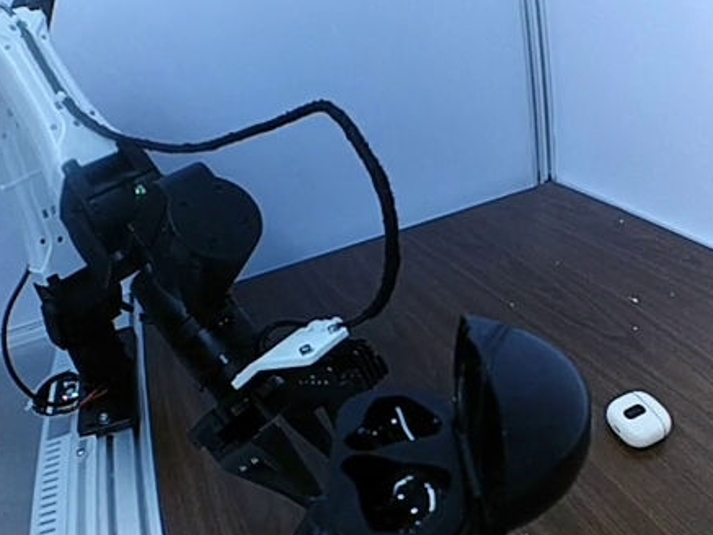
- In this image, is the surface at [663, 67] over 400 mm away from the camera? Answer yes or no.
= Yes.
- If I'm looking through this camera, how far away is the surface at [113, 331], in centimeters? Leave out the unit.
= 57.1
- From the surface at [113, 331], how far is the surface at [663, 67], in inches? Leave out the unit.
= 30.2
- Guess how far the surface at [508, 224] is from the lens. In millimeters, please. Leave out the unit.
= 796
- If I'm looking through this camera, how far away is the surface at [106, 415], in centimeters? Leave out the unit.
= 51.8
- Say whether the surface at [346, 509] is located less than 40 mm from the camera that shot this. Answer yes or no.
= No.
